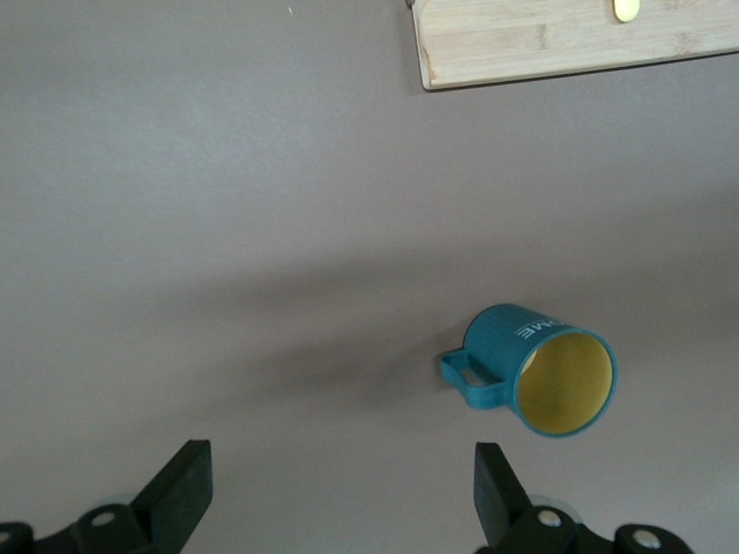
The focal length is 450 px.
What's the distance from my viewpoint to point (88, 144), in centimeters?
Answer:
30.0 cm
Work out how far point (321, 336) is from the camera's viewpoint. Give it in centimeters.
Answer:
36.0 cm
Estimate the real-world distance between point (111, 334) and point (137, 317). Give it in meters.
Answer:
0.022 m
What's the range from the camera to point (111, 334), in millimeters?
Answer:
324 mm
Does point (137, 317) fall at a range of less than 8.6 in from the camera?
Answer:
Nope
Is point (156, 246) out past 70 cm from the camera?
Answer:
Nope
